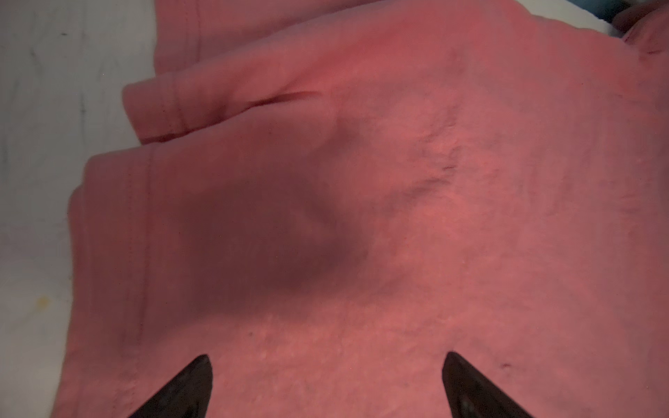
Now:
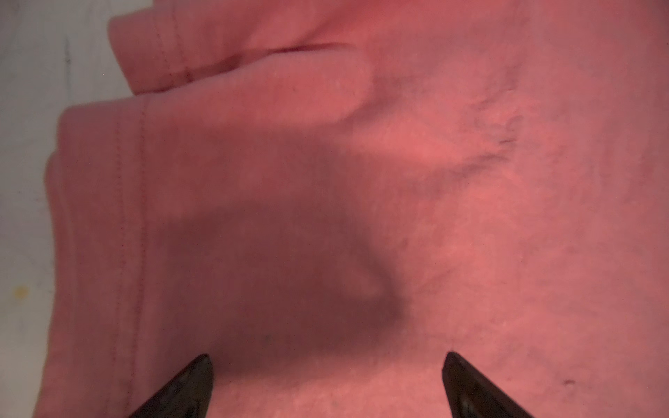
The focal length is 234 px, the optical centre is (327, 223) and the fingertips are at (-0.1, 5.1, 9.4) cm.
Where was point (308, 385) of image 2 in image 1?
[285, 372]
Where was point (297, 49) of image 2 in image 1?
[272, 101]
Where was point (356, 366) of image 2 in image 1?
[325, 356]
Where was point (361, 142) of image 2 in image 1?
[326, 172]
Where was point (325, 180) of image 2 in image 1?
[297, 204]
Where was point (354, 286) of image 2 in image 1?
[323, 290]
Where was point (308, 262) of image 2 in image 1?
[284, 271]
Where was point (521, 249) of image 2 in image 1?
[463, 256]
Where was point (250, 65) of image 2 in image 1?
[234, 118]
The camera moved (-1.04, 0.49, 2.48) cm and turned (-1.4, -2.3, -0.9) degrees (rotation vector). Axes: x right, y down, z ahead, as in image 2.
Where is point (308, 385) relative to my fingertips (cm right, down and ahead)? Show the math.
Match in image 1: (285, 372)
Lens distortion: small
With the camera's turn undone = (285, 372) rotated by (1.4, 2.3, 0.9) degrees = (293, 363)
Parallax in y = 363 - 385 = -22 px
Pixels from centre = 363 - 223 = 140 px
Depth = (focal length * move down - pixels from centre * move ahead) / parallax = (234 * 0.49 - 140 * 2.48) / (-22) = (114.66 - 347.2) / (-22) = -232.54 / (-22) = 10.6 cm
Right of the camera ≈ -0.8 cm
Down from the camera ≈ 6.9 cm
From the fingertips = (right, down, depth) - fingertips = (-0.8, 6.9, 10.6) - (-0.1, 5.1, 9.4) = (-0.7, 1.8, 1.2) cm
Would the fingertips close on that exact spot? no
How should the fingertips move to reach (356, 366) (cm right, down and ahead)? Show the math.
Match in image 1: (325, 356)
Lens distortion: small
With the camera's turn undone = (325, 356) rotated by (1.4, 2.3, 0.9) degrees = (332, 349)
Parallax in x = 332 - 356 = -24 px
Pixels from centre = 332 - 327 = 5 px
Depth = (focal length * move right - pixels from centre * move ahead) / parallax = (234 * (-1.04) - 5 * 2.48) / (-24) = (-243.36 - 12.4) / (-24) = -255.76 / (-24) = 10.7 cm
Right of the camera ≈ 1.3 cm
Down from the camera ≈ 6.1 cm
From the fingertips = (right, down, depth) - fingertips = (1.3, 6.1, 10.7) - (-0.1, 5.1, 9.4) = (1.4, 1.0, 1.3) cm
Would the fingertips close on that exact spot? maybe
